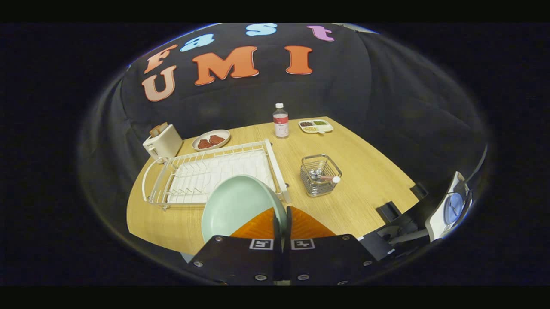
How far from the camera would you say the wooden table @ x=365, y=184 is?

36.9 centimeters

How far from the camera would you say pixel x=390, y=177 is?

37.6 centimeters

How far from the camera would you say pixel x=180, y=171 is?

47.0 centimeters

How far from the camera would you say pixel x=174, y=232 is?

25.4 centimeters

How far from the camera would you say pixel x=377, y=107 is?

74.4 centimeters

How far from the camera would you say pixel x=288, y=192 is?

37.8 centimeters

